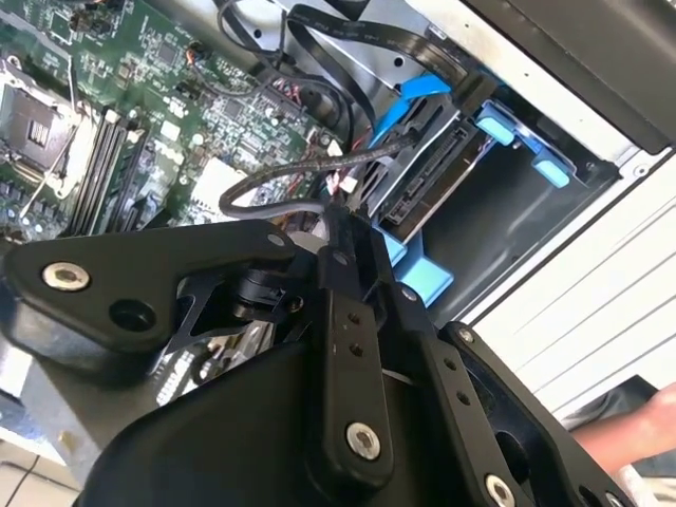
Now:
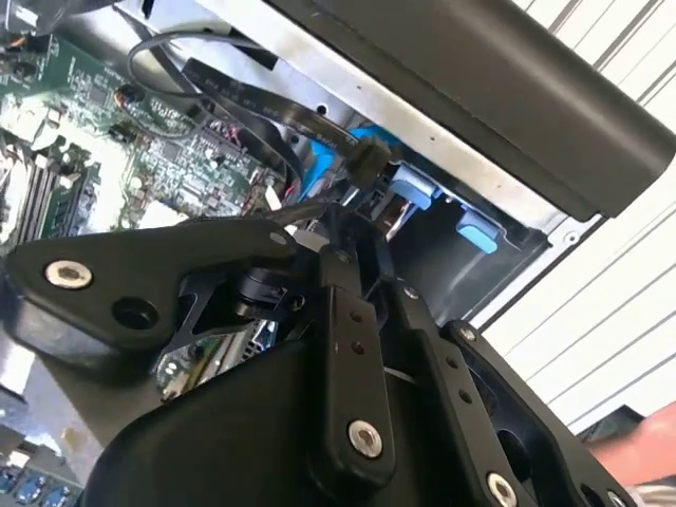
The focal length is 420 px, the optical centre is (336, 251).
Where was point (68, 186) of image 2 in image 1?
[134, 140]
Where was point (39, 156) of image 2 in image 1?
[109, 111]
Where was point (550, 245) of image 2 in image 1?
[621, 177]
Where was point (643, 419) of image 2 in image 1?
[656, 392]
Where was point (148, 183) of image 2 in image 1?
[208, 140]
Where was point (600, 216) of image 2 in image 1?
[670, 149]
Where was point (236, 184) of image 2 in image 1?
[292, 142]
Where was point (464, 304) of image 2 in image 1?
[528, 240]
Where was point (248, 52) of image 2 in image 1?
[335, 5]
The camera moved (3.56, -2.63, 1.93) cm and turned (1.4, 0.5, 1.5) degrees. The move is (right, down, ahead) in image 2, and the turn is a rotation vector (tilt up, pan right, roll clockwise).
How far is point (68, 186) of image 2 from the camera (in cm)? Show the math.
In image 1: (134, 140)
Lens distortion: small
Without the rotation = (134, 140) rotated by (-1.4, -0.5, -1.5) degrees = (128, 156)
Shift in x = 128 - 68 = 60 px
Pixels from centre = 128 - 336 = -208 px
Depth = (focal length × move right - pixels from centre × move ahead) / shift = (420 × 3.56 - (-208) × 1.93) / 60 = (1495.2 - (-401.44)) / 60 = 1896.64 / 60 = 31.6 cm
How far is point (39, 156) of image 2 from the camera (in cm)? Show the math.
In image 1: (109, 111)
Lens distortion: small
Without the rotation = (109, 111) rotated by (-1.4, -0.5, -1.5) degrees = (103, 128)
Shift in x = 103 - 39 = 64 px
Pixels from centre = 103 - 336 = -233 px
Depth = (focal length × move right - pixels from centre × move ahead) / shift = (420 × 3.56 - (-233) × 1.93) / 64 = (1495.2 - (-449.69)) / 64 = 1944.89 / 64 = 30.4 cm
